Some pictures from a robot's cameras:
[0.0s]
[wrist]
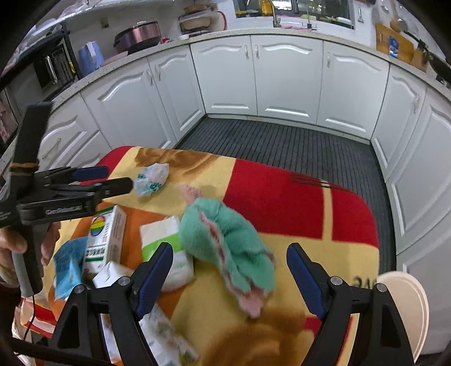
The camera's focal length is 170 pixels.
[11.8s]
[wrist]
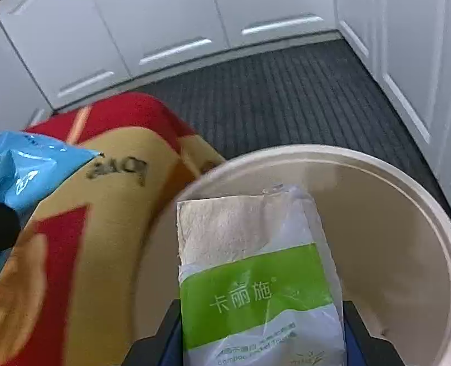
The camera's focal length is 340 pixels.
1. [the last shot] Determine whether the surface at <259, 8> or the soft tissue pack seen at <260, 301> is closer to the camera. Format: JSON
{"result": "soft tissue pack seen at <260, 301>"}
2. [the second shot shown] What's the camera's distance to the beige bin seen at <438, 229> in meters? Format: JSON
{"result_m": 0.228}
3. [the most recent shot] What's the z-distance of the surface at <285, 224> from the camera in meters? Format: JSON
{"result_m": 0.114}
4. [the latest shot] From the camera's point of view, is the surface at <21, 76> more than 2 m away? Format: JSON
{"result": false}
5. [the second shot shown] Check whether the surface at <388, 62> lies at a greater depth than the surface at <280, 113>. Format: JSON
{"result": false}
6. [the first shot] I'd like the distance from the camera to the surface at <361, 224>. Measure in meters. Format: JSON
{"result_m": 0.168}
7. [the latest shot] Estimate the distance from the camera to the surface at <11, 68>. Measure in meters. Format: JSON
{"result_m": 1.258}
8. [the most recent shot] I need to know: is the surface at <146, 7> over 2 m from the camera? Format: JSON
{"result": false}
